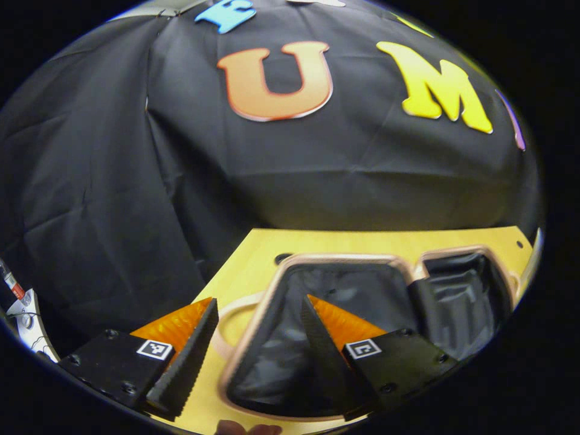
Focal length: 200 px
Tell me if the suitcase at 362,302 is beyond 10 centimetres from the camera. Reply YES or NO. YES.
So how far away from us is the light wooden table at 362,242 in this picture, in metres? ~0.437 metres.
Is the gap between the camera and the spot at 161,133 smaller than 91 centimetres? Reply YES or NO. YES.
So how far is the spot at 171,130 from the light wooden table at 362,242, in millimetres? ~608 millimetres.
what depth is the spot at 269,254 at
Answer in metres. ~0.399 metres.
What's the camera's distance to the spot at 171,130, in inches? ~16.1 inches.
